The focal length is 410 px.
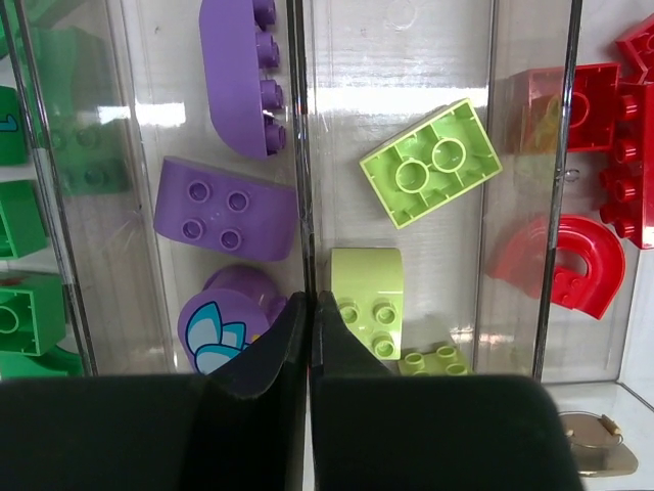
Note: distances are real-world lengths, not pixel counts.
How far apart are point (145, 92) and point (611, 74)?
187 mm

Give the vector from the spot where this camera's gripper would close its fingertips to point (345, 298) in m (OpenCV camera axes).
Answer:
(0.013, 0.002, 0.027)

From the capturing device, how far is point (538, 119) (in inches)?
5.58

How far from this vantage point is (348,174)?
18.3 centimetres

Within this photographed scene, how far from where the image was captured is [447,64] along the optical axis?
0.172 meters

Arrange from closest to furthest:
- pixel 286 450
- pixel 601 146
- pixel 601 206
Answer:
pixel 286 450 < pixel 601 146 < pixel 601 206

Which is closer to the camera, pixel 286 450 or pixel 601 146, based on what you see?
pixel 286 450

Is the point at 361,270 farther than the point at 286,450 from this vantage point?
Yes

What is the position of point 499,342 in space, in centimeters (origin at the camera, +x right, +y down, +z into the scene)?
(7.6, 4.2, 18.1)

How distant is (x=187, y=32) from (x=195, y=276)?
10.7 centimetres

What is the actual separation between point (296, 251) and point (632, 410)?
0.204m

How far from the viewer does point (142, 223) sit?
0.620ft

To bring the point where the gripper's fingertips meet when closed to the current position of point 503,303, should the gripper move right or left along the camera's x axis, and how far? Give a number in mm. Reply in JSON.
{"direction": "right", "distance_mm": 82}

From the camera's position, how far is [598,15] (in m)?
0.167

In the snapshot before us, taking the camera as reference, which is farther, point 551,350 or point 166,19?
point 551,350

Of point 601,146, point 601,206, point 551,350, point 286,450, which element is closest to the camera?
point 286,450

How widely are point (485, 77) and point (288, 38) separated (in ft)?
0.281

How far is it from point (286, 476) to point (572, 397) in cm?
20.7

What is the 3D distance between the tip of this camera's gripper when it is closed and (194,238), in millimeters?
58

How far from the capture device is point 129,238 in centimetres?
18.6

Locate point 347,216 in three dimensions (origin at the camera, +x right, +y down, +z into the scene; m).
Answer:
(0.009, -0.015, 0.188)

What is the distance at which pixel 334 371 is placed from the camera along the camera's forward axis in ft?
0.253

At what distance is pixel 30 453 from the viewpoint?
1.18 inches

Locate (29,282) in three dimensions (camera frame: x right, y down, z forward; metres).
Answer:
(-0.134, 0.015, 0.179)

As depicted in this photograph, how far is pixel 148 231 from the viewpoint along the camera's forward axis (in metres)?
0.191

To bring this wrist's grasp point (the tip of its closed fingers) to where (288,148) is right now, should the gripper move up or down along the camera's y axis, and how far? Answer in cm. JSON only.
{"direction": "up", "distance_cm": 6.3}

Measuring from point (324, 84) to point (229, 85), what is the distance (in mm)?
49
